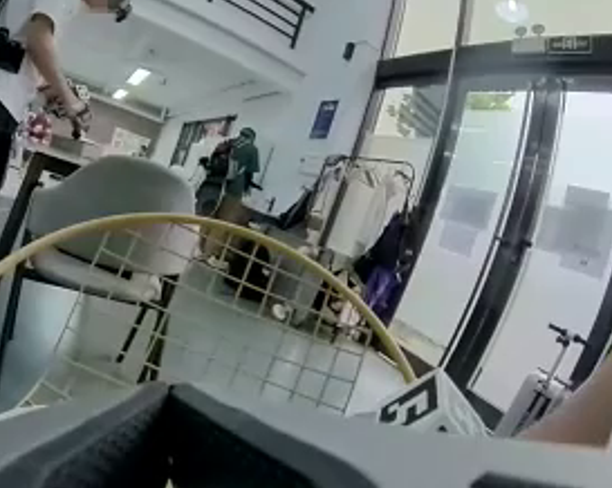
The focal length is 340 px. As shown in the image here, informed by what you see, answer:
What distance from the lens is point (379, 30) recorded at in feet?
12.026

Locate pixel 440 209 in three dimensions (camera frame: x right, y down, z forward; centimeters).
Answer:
(116.5, -28.3, 305.0)

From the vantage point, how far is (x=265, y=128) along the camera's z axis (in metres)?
4.702

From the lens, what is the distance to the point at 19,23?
705 mm

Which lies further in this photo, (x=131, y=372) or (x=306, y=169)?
(x=306, y=169)

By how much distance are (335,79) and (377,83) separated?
1.593 ft

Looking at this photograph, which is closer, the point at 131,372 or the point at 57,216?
the point at 57,216

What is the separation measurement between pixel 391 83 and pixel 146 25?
288.6 cm

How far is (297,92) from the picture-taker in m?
4.309

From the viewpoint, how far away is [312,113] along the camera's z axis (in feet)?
13.142

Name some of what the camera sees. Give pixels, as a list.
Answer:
- backrest [124, 249]

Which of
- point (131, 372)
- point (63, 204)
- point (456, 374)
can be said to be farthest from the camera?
point (456, 374)

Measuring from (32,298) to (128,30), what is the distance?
3782mm

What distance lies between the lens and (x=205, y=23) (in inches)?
131.39

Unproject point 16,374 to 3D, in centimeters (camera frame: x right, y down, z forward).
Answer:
(-88.6, 46.5, 78.0)

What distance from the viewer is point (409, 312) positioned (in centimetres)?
304.6

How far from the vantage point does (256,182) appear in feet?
14.835

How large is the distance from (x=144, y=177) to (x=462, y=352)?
269.7 centimetres
